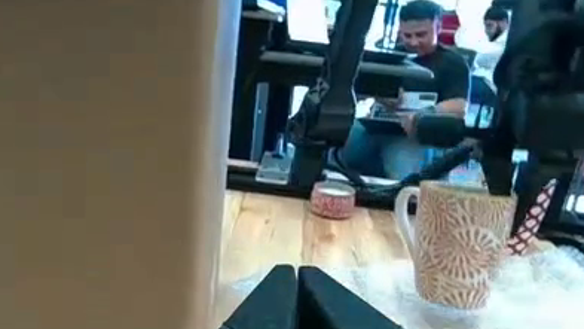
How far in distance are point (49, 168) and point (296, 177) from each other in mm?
590

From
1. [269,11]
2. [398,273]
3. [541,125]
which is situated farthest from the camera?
[269,11]

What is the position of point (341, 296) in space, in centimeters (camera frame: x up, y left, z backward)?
(-2.4, -0.9, -8.6)

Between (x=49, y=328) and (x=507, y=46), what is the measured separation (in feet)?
1.295

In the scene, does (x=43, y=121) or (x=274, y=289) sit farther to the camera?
(x=43, y=121)

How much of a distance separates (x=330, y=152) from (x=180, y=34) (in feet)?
2.009

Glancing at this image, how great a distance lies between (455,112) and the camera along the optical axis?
1.433ft

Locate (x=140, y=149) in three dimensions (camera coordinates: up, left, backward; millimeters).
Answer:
(5, 50, -156)

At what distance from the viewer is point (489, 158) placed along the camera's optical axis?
42.6 centimetres

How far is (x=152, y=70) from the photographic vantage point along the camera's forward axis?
0.495 feet

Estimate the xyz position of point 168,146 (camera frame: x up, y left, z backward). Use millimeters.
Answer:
(6, 41, -157)

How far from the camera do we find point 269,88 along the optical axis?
1019 millimetres

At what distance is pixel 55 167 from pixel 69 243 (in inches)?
1.07

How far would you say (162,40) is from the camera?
14.9 cm

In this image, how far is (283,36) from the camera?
1.048 metres

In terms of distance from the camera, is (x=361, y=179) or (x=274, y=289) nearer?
(x=274, y=289)

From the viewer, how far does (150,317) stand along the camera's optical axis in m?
0.171

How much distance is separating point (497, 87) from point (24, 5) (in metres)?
0.375

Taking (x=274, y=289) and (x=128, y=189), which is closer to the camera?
(x=274, y=289)

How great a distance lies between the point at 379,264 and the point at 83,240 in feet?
1.435

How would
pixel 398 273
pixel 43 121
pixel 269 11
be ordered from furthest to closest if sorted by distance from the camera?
pixel 269 11 > pixel 398 273 > pixel 43 121

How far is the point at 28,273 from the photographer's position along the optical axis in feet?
0.532

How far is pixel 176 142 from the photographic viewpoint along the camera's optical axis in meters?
0.157
